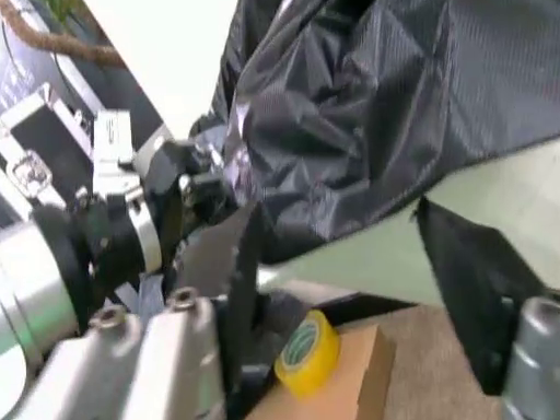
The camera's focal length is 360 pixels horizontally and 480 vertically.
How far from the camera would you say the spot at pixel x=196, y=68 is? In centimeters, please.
62.8 cm

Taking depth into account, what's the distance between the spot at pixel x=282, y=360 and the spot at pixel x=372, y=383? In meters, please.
0.173 m

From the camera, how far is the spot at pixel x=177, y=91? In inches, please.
26.5 in

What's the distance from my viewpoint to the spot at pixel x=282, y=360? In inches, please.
25.7 in

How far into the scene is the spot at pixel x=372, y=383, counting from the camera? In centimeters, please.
55.3 cm

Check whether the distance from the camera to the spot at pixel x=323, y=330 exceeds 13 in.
yes

